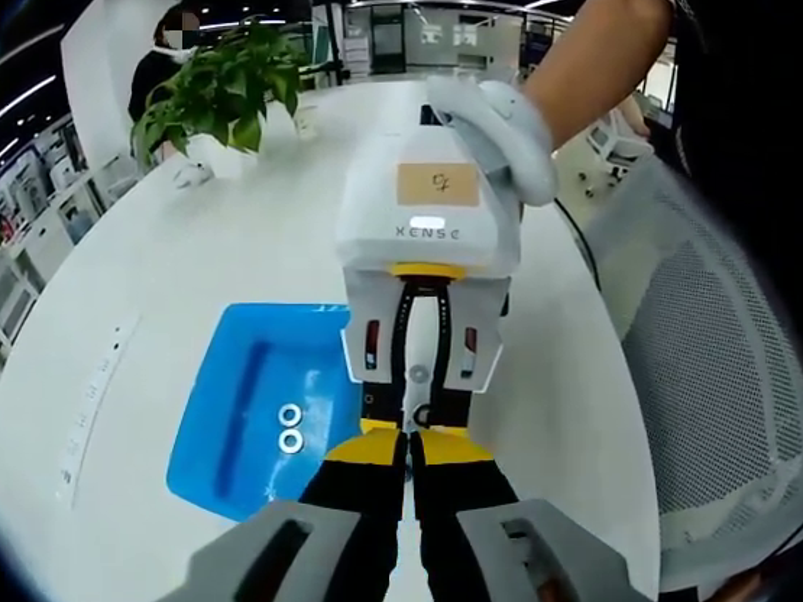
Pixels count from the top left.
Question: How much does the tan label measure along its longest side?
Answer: 2.5 centimetres

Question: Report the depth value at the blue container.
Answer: 25.5 centimetres

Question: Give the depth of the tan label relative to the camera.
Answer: 9.2 centimetres

